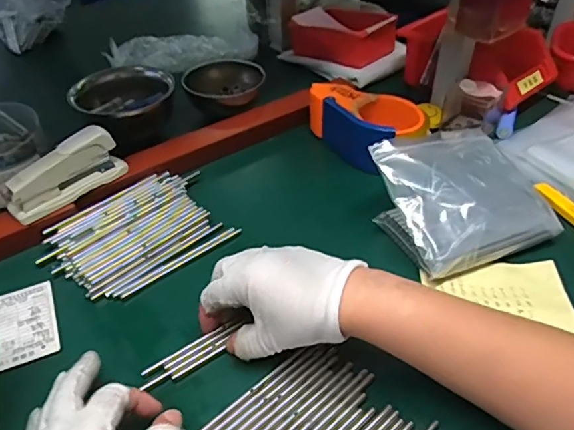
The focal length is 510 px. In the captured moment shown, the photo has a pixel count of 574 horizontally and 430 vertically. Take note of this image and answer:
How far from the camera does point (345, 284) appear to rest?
35.0cm

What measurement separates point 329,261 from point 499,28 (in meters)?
0.348

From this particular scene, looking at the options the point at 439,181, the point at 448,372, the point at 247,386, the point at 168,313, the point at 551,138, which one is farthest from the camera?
the point at 551,138

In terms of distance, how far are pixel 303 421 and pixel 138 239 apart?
0.242m

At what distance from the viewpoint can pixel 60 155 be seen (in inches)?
19.66

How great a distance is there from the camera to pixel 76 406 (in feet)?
1.058

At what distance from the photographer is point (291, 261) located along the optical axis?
1.226ft

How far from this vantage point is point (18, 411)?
360 millimetres

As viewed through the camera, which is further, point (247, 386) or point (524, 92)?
point (524, 92)

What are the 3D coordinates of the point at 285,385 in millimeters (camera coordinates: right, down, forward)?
(-1, 129, 376)

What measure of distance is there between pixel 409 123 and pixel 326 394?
343 millimetres

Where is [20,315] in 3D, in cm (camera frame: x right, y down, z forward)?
(-23.3, 8.8, 43.4)

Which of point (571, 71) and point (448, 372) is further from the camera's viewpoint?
point (571, 71)

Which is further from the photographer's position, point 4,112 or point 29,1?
point 29,1

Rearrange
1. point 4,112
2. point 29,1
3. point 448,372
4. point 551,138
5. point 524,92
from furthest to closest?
point 29,1 → point 524,92 → point 551,138 → point 4,112 → point 448,372

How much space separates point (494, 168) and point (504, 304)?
148 mm

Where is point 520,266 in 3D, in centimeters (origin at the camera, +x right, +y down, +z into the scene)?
(21.3, 4.7, 46.4)

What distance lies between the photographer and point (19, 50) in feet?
2.830

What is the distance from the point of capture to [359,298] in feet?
1.124

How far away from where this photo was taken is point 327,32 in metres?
0.754

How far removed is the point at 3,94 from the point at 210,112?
0.423 metres

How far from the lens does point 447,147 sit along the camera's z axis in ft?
1.684

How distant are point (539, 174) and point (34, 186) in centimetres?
53.0
